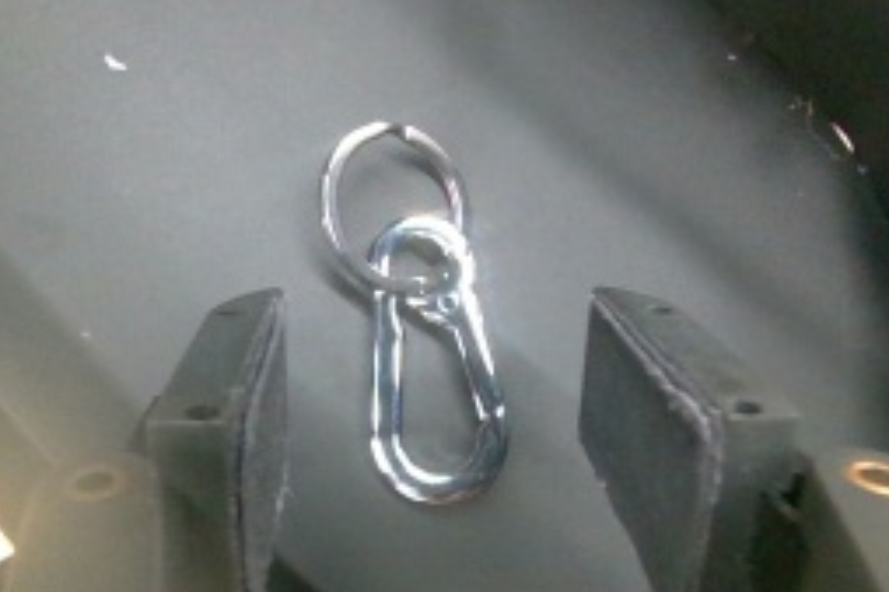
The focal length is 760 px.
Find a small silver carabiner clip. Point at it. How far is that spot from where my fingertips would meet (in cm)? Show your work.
Where the fingertips would meet: at (429, 348), depth ≈ 11.2 cm
Small silver carabiner clip: at (435, 296), depth ≈ 13.8 cm
Forward = object depth − fingertip depth = 13.8 − 11.2 = 2.6 cm
Right of the fingertips ≈ 0.3 cm
Down from the fingertips ≈ -0.8 cm
Total distance = √(forward² + right² + down²) = √(2.6² + 0.3² + (-0.8)²) = 2.7 cm
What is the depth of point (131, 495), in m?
0.066
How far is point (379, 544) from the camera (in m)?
0.133
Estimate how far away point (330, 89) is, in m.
0.145
